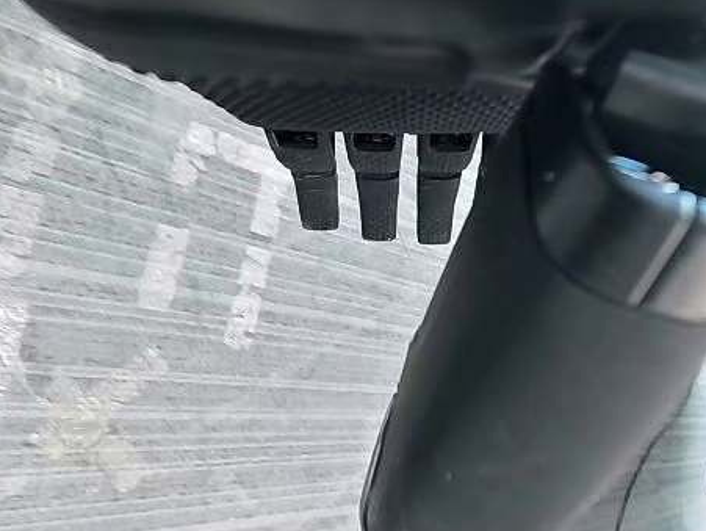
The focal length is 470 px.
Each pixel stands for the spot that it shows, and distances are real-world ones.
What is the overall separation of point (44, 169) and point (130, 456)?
1.138ft

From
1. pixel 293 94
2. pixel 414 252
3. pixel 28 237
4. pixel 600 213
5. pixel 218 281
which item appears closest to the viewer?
pixel 600 213

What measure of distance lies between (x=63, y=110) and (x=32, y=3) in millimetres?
603

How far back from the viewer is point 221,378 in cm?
67.0

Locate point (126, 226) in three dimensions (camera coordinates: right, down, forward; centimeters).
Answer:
(-27.2, -4.7, 60.5)

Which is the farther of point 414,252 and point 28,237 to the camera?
point 414,252

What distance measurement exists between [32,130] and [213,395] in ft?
1.234

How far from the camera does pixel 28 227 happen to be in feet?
1.794

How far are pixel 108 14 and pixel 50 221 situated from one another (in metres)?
0.593

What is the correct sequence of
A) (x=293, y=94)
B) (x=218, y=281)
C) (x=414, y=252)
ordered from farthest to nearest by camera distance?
(x=414, y=252) → (x=218, y=281) → (x=293, y=94)

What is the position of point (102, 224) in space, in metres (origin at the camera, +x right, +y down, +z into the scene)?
(-0.291, -0.048, 0.589)

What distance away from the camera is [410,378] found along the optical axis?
6.0cm

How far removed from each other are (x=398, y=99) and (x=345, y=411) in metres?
0.763

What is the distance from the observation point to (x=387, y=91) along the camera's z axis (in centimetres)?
7.0

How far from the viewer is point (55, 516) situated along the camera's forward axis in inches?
21.97

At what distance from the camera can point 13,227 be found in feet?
1.764

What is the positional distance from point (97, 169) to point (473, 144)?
573mm

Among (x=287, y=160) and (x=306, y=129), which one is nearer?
(x=306, y=129)

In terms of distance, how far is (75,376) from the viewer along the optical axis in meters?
0.573

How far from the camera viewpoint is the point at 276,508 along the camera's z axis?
2.331 feet

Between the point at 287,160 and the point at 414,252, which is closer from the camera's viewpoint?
the point at 287,160

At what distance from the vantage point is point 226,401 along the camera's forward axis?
67.4 cm

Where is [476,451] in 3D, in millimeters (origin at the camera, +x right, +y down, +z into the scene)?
(15, 22, 54)
